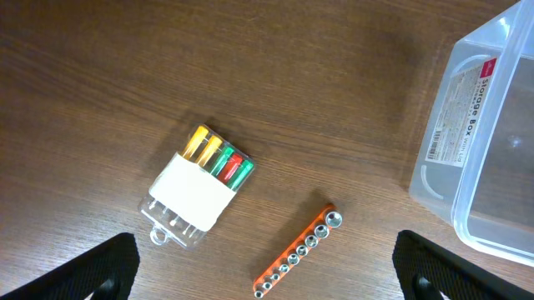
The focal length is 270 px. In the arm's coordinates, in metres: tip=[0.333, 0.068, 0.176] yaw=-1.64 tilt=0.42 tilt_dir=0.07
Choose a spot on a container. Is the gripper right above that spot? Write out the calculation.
Container: at (471, 184)
Going straight down, the gripper lands at: (278, 176)
Gap right in the image ≈ 0.129 m
Gap up in the image ≈ 0.010 m, ignoring height (the point only appears below the landing spot because of the viewpoint)
Image right, in the arm's axes = (cos(yaw), sin(yaw)) = (cos(-1.64), sin(-1.64)) = (-0.069, -0.998)
Image up, in the arm's axes = (-sin(yaw), cos(yaw)) = (0.998, -0.069)
Move = gap right × image right + gap up × image up = 0.129 × (-0.069, -0.998) + 0.010 × (0.998, -0.069) = (0.001, -0.129) m
Target = tip + move = (0.333, 0.068) + (0.001, -0.129) = (0.334, -0.061) m
Length of the move = √(0.001² + (-0.129)²) = 0.129 m
Lined up (within 0.02 m)? 0.129 ≥ 0.02, so no
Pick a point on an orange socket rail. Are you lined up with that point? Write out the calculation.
Orange socket rail: at (265, 277)
Going straight down, the gripper lands at: (278, 176)
Gap right in the image ≈ -0.012 m
Gap up in the image ≈ -0.103 m
Image right, in the arm's axes = (cos(yaw), sin(yaw)) = (cos(-1.64), sin(-1.64)) = (-0.069, -0.998)
Image up, in the arm's axes = (-sin(yaw), cos(yaw)) = (0.998, -0.069)
Move = gap right × image right + gap up × image up = -0.012 × (-0.069, -0.998) + (-0.103) × (0.998, -0.069) = (-0.102, 0.019) m
Target = tip + move = (0.333, 0.068) + (-0.102, 0.019) = (0.231, 0.087) m
Length of the move = √((-0.102)² + 0.019²) = 0.104 m
Lined up (within 0.02 m)? 0.104 ≥ 0.02, so no
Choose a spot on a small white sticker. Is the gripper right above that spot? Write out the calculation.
Small white sticker: at (453, 132)
Going straight down, the gripper lands at: (278, 176)
Gap right in the image ≈ 0.139 m
Gap up in the image ≈ 0.045 m
Image right, in the arm's axes = (cos(yaw), sin(yaw)) = (cos(-1.64), sin(-1.64)) = (-0.069, -0.998)
Image up, in the arm's axes = (-sin(yaw), cos(yaw)) = (0.998, -0.069)
Move = gap right × image right + gap up × image up = 0.139 × (-0.069, -0.998) + 0.045 × (0.998, -0.069) = (0.035, -0.142) m
Target = tip + move = (0.333, 0.068) + (0.035, -0.142) = (0.368, -0.074) m
Length of the move = √(0.035² + (-0.142)²) = 0.146 m
Lined up (within 0.02 m)? 0.146 ≥ 0.02, so no
